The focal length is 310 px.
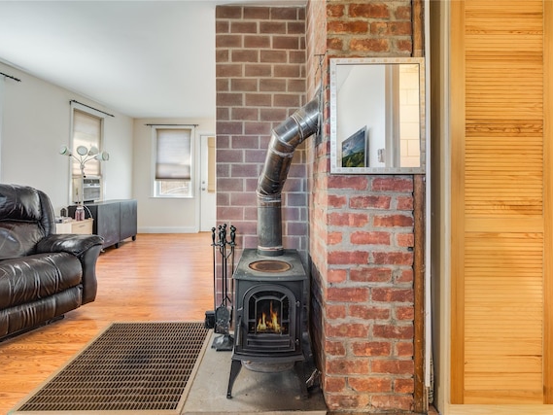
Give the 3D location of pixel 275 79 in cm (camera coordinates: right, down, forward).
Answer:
(-1, -88, 215)

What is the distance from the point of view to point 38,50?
3.21 meters

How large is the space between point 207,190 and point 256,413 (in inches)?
219

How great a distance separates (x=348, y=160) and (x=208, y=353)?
141 centimetres

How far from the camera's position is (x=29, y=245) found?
252cm

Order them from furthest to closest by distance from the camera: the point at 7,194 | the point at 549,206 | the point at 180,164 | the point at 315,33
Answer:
the point at 180,164 > the point at 7,194 > the point at 315,33 > the point at 549,206

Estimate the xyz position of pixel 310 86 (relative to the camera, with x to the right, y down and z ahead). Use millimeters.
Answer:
(209, -745, 1920)

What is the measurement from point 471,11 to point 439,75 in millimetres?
300

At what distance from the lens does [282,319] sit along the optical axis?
1519mm

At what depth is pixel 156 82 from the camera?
164 inches

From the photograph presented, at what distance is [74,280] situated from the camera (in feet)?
7.78

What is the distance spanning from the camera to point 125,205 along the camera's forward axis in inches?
209

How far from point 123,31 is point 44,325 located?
2489 mm

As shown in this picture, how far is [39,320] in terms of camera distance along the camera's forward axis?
2.15m

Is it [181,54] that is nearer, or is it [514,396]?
[514,396]

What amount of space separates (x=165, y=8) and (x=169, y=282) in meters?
2.49

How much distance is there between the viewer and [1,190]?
99.6 inches

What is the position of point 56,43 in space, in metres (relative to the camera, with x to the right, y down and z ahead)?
(-2.12, -1.59, 3.04)

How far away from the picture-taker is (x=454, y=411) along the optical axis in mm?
1382

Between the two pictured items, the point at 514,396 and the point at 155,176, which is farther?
the point at 155,176

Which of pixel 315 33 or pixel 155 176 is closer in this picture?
pixel 315 33

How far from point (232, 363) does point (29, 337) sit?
154 cm

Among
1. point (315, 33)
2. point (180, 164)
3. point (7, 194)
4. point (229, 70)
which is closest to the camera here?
point (315, 33)
